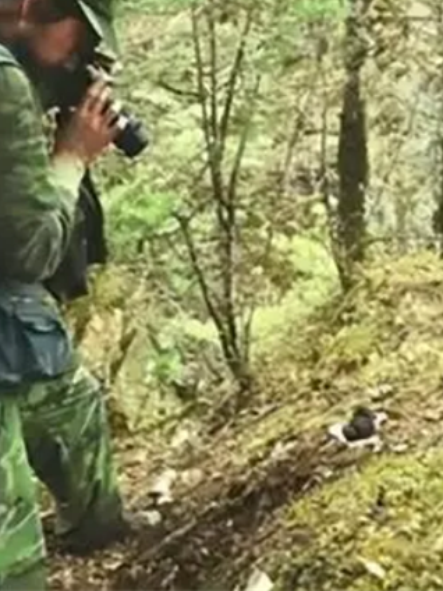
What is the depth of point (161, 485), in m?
5.047
